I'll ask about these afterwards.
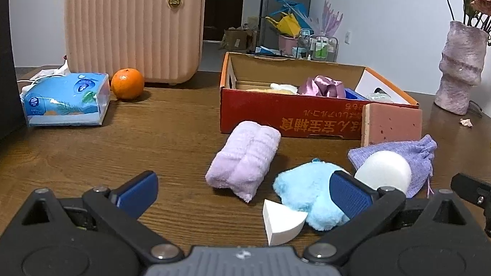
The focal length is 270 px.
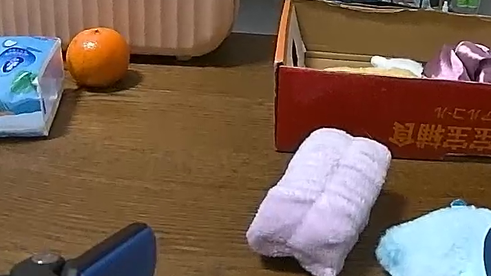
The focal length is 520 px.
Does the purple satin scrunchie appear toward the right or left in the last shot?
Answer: Right
